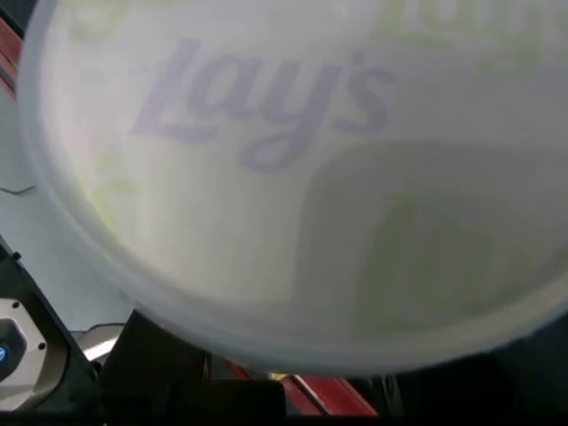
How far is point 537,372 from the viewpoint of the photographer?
10.32 inches

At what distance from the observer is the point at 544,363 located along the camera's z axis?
264 mm

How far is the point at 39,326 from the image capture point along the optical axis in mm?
401

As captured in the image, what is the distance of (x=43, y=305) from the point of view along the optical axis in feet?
1.353

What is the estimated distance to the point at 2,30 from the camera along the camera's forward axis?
41.8cm

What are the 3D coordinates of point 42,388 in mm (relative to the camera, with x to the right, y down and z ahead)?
(-244, 178, 369)

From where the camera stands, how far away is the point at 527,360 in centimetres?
26.6

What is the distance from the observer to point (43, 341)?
1.286 feet

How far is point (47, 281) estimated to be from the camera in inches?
46.98

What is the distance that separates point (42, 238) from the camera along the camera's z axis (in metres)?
1.246
